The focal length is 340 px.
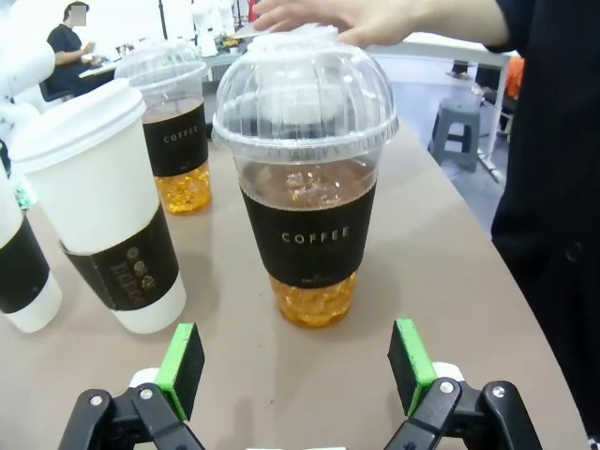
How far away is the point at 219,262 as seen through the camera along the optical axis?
0.293 metres

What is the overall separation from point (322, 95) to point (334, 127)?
0.55 inches

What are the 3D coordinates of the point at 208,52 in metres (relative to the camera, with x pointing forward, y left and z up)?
(2.002, 0.623, 1.211)

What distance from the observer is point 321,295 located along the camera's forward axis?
0.206 m

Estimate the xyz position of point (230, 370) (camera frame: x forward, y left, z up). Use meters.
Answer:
(0.211, 0.047, -0.092)

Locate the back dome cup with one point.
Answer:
(305, 187)

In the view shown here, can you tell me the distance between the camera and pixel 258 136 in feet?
0.442

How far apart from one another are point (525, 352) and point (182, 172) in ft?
1.107

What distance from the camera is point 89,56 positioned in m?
2.028

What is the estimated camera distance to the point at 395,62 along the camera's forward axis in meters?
4.085

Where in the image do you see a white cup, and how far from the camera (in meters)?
[104,207], 0.162 meters

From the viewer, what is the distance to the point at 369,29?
261 millimetres

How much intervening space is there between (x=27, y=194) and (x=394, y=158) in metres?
0.794

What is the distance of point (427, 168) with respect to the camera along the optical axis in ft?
1.315

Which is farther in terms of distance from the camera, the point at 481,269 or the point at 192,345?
the point at 481,269

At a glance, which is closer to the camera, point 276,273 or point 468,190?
point 276,273

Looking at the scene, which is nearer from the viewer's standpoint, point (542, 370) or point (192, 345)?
point (192, 345)

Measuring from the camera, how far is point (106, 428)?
2.99 inches

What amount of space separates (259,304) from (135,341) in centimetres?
10.2
